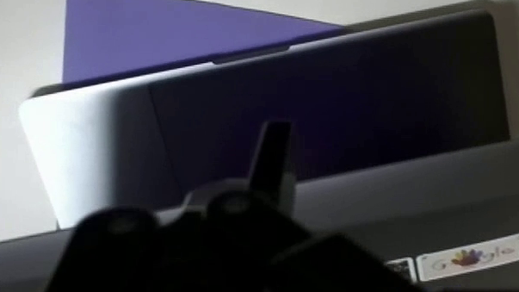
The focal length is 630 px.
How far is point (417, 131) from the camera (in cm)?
41.1
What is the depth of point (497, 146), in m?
0.309
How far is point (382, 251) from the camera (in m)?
0.344
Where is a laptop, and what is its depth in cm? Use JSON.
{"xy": [386, 93], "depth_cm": 40.4}
